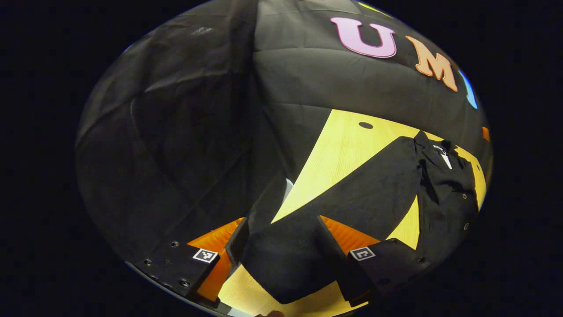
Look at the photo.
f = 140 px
Work out which of the surface at (207, 145) and the surface at (245, 174) is closer to the camera. Answer in JSON.
Answer:
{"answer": "surface at (207, 145)"}
The surface at (320, 117) is how far from the camera, in inches? Answer in JSON.
Answer:
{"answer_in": 29.8}
Based on this photo, what's the distance between the surface at (207, 145) and the surface at (243, 163), in inches? Answer in JSON.
Answer:
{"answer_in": 9.7}
How far is the surface at (243, 163) from where the picture was taken, in inches? Answer in JSON.
Answer:
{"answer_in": 26.6}
Give me the range from the camera to the surface at (230, 149). (Unit: inches) Answer in JSON.
Answer:
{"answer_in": 22.7}
